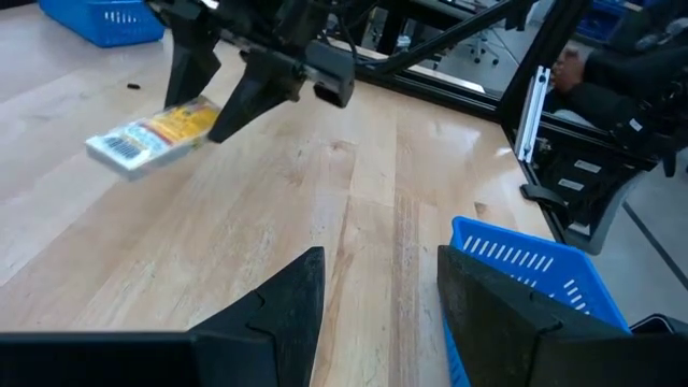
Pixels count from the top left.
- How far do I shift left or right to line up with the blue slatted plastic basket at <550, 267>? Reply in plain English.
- Something like 0.151 m to the right.
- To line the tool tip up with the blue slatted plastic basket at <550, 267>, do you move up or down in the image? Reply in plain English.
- Down in the wrist-cam view.
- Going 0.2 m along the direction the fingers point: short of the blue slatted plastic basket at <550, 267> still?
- No.
